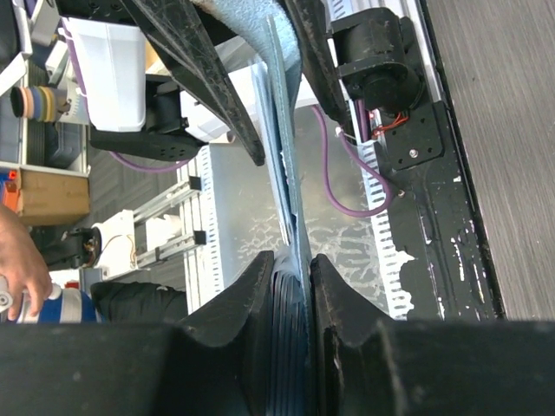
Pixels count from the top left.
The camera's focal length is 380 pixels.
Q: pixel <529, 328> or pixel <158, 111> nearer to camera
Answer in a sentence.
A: Pixel <529, 328> is closer.
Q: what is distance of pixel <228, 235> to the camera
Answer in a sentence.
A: Its depth is about 28.4 in.
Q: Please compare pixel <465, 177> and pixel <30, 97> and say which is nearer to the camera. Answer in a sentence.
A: The closer one is pixel <465, 177>.
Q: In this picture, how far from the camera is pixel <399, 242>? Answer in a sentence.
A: It's roughly 18.7 in from the lens.
